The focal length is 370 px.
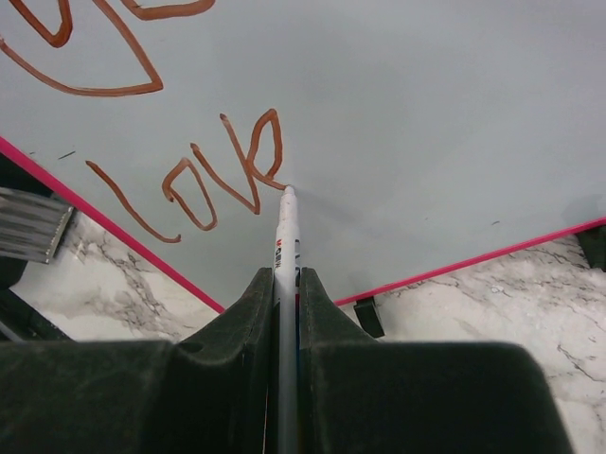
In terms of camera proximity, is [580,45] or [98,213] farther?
[98,213]

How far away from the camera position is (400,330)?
0.872 ft

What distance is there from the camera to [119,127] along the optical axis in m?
0.15

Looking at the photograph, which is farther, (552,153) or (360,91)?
(552,153)

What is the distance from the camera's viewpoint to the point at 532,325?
0.24 meters

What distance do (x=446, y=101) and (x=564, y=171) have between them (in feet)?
0.28

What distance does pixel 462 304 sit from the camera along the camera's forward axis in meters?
0.26

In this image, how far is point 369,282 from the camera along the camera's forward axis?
251mm

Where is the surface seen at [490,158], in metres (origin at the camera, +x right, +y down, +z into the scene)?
(0.090, -0.034, 0.180)

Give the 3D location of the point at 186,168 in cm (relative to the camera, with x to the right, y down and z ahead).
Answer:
(-5.4, -2.7, 16.9)

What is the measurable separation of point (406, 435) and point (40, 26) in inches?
6.13

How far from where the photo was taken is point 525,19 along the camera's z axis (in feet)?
0.43

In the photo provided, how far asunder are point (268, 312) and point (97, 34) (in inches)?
4.31

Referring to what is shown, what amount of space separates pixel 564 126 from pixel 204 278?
0.21 m

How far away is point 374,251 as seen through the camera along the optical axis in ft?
0.74

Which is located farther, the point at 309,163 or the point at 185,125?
the point at 309,163

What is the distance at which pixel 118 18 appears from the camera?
0.12m

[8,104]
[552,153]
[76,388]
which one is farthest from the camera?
[552,153]

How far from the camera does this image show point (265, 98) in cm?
14.7

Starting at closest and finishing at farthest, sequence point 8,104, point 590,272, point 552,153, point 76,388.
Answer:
1. point 76,388
2. point 8,104
3. point 552,153
4. point 590,272

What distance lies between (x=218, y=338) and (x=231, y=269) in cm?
15.1

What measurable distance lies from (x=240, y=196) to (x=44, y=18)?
98 millimetres

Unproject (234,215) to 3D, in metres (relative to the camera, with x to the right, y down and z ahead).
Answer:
(-0.037, -0.007, 0.194)
